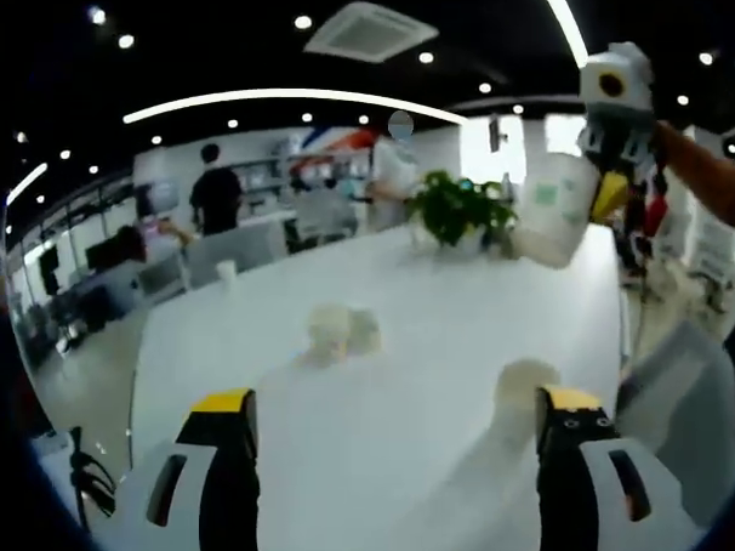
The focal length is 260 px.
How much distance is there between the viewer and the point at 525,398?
19.4 centimetres

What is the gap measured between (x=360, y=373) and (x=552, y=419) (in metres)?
0.361

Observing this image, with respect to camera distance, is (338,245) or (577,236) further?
(338,245)

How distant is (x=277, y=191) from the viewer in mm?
4835

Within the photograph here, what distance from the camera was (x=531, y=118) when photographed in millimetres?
3903

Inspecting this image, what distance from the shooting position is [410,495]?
0.647 feet

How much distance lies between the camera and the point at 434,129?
5858mm

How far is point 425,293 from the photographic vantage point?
0.653 meters

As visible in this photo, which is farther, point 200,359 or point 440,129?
point 440,129

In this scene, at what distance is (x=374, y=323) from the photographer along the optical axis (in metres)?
0.446

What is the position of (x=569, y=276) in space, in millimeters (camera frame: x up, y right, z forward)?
(2, 633, 634)

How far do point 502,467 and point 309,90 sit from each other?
4.228 metres

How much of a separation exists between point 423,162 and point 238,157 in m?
4.696

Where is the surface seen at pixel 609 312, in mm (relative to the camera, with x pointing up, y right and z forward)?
(-86, 579, 413)

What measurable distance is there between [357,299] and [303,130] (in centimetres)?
552.5

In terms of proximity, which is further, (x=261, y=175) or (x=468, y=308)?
(x=261, y=175)

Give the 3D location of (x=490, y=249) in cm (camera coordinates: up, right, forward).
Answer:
(9.8, 44.8, 86.8)

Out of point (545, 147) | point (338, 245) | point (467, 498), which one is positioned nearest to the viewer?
point (467, 498)

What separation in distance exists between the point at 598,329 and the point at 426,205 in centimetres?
65.0

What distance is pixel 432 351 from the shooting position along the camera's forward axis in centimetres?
43.1

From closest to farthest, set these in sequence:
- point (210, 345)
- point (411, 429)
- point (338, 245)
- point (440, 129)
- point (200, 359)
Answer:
point (411, 429) < point (200, 359) < point (210, 345) < point (338, 245) < point (440, 129)

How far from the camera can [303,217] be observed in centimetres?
283.1

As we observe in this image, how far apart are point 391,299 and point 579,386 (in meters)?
0.471
